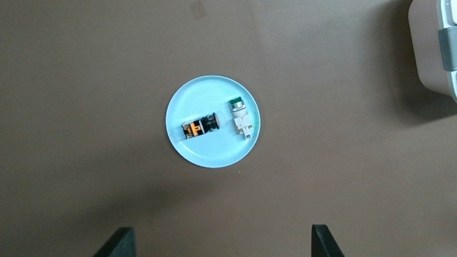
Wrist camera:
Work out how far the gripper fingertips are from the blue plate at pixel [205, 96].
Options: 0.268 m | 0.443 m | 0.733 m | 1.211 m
0.443 m
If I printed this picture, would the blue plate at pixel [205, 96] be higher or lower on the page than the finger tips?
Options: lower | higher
higher
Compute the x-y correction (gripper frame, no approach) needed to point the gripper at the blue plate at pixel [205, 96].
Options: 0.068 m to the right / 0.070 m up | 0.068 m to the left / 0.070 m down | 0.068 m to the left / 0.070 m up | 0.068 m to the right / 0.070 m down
0.068 m to the left / 0.070 m up
